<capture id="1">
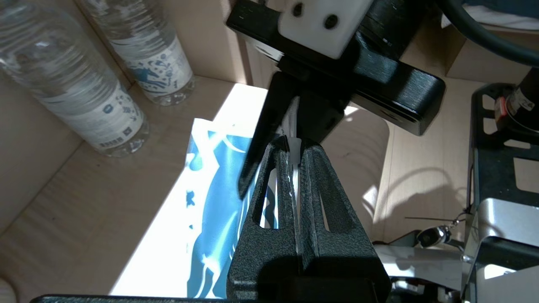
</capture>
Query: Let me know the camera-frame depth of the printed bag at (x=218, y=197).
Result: Roughly 28.8 cm.
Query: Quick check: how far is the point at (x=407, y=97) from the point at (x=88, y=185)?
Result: Roughly 33.4 cm.
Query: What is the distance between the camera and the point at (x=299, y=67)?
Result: Roughly 15.7 cm.
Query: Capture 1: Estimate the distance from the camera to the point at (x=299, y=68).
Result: Roughly 15.7 cm.
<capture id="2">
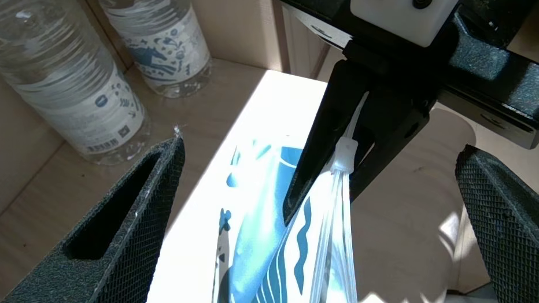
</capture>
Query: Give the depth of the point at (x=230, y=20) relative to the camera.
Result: Roughly 35.8 cm.
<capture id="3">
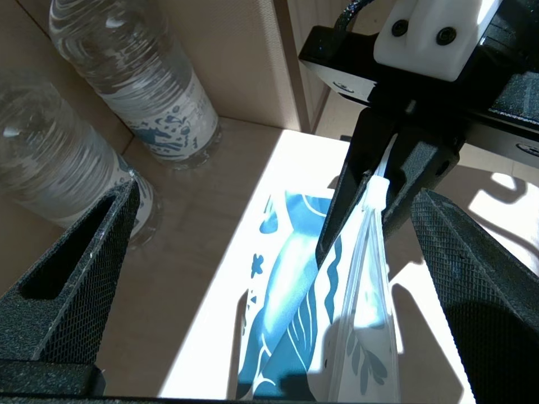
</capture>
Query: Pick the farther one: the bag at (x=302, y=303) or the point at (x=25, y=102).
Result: The point at (x=25, y=102).
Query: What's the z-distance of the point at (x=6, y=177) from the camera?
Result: Roughly 20.0 cm.
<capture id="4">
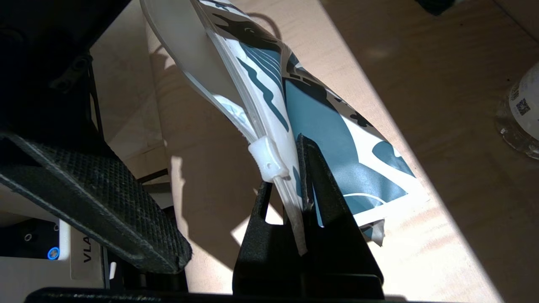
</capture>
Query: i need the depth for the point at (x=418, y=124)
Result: Roughly 22.8 cm.
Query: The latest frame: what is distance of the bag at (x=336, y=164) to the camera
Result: Roughly 11.6 cm.
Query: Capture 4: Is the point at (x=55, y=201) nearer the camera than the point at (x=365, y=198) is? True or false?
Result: True.
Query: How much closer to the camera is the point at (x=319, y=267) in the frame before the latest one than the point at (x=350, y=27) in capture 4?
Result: 11.9 cm.
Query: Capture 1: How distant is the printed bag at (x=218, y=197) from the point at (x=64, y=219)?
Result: Roughly 16.8 cm.
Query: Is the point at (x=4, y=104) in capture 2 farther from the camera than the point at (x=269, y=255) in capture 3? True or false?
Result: True.
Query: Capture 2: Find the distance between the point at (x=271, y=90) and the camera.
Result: Roughly 37.4 cm.
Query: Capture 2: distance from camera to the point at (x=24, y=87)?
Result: Roughly 26.8 cm.
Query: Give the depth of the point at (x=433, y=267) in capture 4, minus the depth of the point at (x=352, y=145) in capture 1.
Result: -11.9 cm.
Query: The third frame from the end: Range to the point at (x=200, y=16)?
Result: Roughly 37.1 cm.
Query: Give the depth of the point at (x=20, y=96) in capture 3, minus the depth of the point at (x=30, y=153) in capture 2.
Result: -15.2 cm.
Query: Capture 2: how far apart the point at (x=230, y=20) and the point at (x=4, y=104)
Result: Roughly 20.2 cm.
